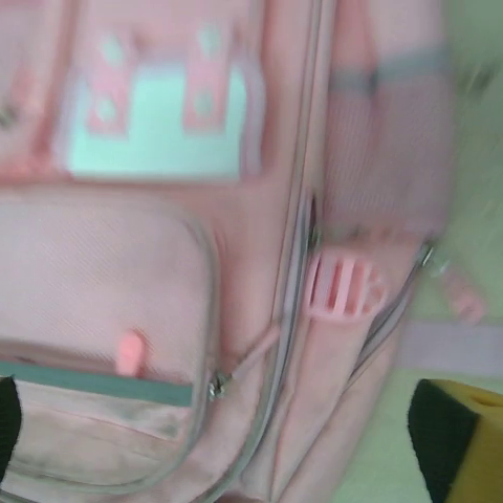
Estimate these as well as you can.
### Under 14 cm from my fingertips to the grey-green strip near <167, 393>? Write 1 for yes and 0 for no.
1

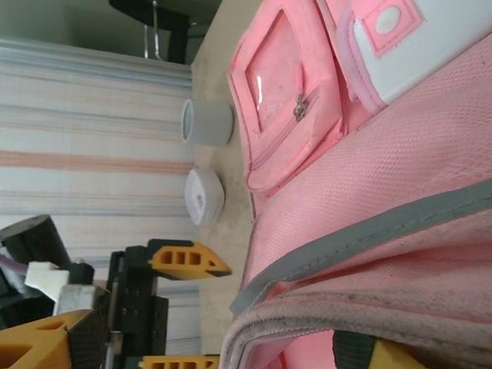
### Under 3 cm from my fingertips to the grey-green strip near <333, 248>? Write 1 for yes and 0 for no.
0

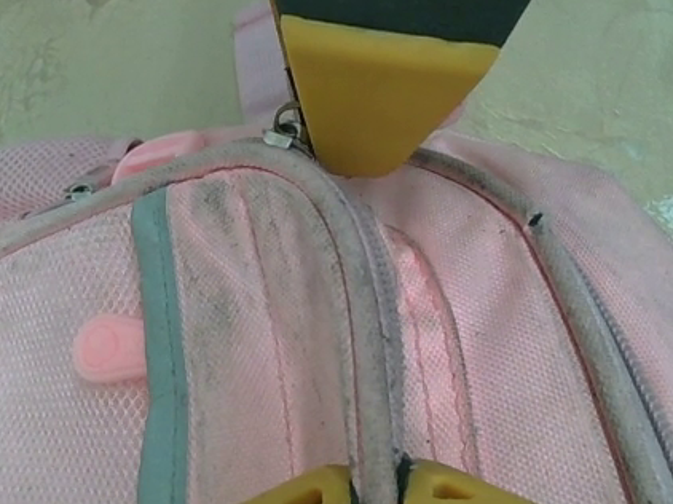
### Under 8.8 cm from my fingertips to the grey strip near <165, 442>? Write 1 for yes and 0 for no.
1

